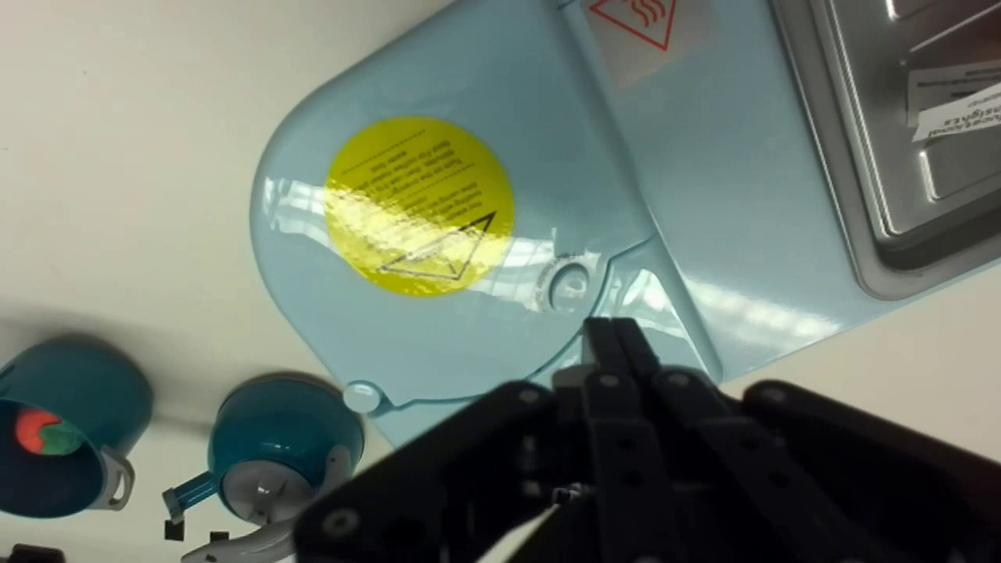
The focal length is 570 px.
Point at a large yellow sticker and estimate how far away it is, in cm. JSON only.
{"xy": [418, 206], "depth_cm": 19.5}
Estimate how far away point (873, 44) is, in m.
0.19
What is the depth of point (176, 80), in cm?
36.4
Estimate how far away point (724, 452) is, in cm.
9.6
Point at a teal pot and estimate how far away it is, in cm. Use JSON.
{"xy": [86, 384], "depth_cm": 42.0}
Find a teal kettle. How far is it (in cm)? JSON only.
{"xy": [286, 426], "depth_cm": 44.2}
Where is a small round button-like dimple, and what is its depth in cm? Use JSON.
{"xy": [569, 286], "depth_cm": 20.9}
